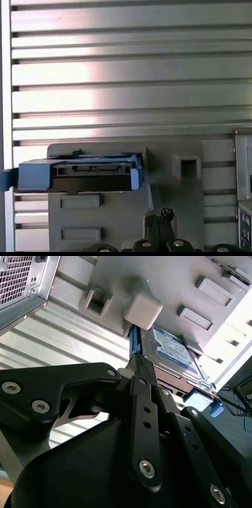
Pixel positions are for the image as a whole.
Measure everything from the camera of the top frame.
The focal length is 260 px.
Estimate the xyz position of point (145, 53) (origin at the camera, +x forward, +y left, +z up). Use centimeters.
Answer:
(36.9, -2.8, 10.6)

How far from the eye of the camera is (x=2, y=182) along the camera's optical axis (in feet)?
0.683

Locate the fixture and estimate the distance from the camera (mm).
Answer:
[82,211], 358 mm

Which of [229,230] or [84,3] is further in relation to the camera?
[84,3]

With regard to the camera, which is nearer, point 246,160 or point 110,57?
point 246,160

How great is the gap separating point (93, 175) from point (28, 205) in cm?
21.0

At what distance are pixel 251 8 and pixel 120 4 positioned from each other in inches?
7.52

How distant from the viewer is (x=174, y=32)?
0.367m

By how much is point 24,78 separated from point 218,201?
13.08 inches

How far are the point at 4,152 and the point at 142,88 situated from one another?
221 mm

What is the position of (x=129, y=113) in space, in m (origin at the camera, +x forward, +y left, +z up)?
(0.369, -0.006, 0.019)

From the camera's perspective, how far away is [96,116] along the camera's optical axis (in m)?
0.372

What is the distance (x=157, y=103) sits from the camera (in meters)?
0.366

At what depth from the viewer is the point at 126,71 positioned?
0.371 meters

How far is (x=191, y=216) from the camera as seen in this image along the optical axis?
1.155ft

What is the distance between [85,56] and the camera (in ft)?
1.233

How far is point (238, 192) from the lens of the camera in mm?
344
